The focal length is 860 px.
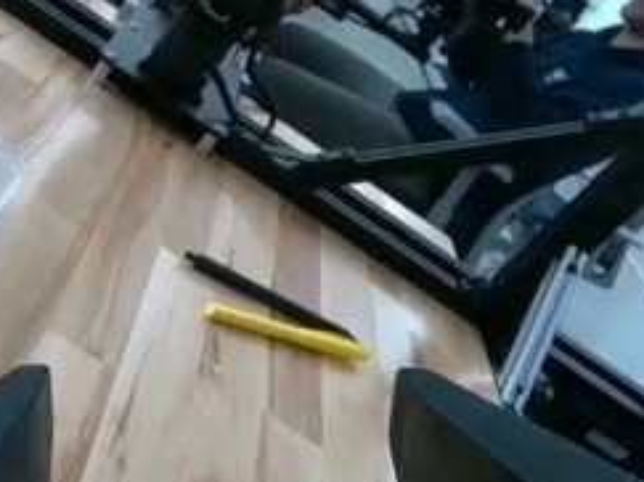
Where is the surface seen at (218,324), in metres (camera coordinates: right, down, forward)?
(-0.066, 0.052, 0.535)

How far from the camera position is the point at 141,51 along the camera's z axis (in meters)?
0.74

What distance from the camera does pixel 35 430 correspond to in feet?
0.29

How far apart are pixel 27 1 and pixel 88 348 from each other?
39.0 centimetres

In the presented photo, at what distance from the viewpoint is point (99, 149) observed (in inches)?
24.08

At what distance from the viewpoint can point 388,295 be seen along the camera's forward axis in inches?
29.77

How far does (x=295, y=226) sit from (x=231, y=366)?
0.25 m

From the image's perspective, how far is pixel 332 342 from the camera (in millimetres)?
596

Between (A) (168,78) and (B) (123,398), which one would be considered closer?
(B) (123,398)

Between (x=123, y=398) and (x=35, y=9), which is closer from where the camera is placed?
(x=123, y=398)

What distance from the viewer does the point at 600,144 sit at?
0.76 meters

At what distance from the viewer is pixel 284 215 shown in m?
0.74

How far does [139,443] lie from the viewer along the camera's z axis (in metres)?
0.40

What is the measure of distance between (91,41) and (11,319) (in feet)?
1.21

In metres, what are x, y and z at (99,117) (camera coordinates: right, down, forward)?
(-0.173, -0.096, 0.651)

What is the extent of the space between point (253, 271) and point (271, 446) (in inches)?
6.92

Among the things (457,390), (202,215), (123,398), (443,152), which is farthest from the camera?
(443,152)

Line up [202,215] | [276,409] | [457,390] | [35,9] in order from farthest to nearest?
[35,9]
[202,215]
[276,409]
[457,390]

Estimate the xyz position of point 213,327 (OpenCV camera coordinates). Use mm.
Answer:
(-69, 53, 530)

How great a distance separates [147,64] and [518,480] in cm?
68.8

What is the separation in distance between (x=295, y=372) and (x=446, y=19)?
4.963ft

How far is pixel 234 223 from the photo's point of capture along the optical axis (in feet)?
2.19

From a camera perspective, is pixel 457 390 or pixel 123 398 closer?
pixel 457 390
